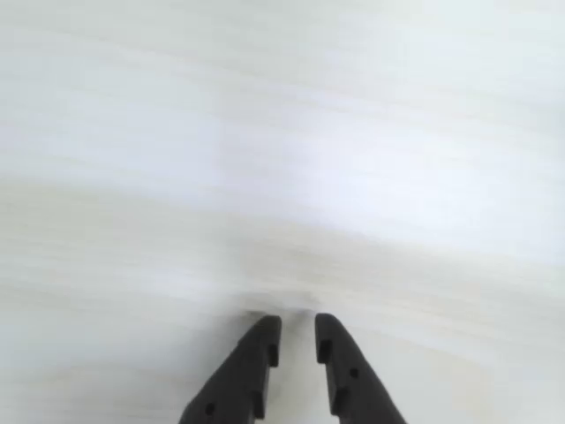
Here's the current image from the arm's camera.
From where the picture was taken, the spot at pixel (x=82, y=367) is about 13 cm away.
The scene depth at the spot at pixel (x=320, y=239) is 13 cm.
The distance from the camera to the spot at pixel (x=358, y=143) is 13 cm.
